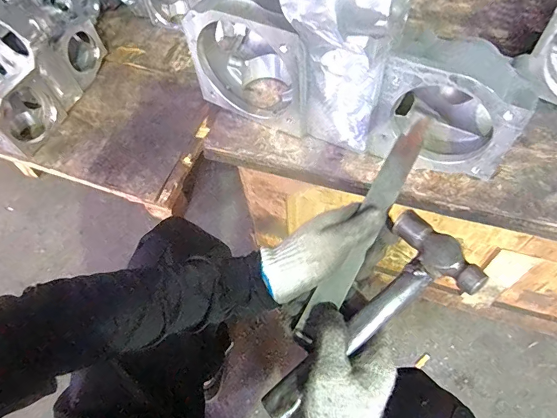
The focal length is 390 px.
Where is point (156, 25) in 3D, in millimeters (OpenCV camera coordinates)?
(-491, -740, 1576)

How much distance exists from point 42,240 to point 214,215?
1.763 feet

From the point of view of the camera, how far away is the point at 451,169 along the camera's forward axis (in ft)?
1.759

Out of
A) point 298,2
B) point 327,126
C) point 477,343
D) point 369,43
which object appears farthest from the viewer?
point 477,343

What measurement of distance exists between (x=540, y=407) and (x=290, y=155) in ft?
2.822

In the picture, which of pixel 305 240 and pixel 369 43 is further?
pixel 369 43

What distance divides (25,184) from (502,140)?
1.420 metres

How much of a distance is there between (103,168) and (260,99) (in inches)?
28.03

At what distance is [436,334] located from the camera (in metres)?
0.983

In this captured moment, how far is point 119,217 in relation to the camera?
4.077ft

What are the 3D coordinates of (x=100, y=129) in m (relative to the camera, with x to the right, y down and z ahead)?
(-0.594, -0.266, 1.308)

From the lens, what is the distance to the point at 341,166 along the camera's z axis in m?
0.602

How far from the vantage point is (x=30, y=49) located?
1096 millimetres

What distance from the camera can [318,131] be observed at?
0.620m

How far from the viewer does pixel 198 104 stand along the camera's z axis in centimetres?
132.5

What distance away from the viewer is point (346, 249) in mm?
363

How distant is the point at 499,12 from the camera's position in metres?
0.776

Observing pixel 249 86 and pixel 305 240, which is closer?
pixel 305 240

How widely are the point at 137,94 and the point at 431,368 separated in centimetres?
125.6

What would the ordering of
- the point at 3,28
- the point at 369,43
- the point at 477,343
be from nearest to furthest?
the point at 369,43
the point at 477,343
the point at 3,28

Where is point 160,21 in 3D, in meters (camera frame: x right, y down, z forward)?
(-0.469, -0.748, 1.562)

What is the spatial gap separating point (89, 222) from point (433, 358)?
1072mm

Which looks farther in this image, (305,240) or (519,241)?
(519,241)
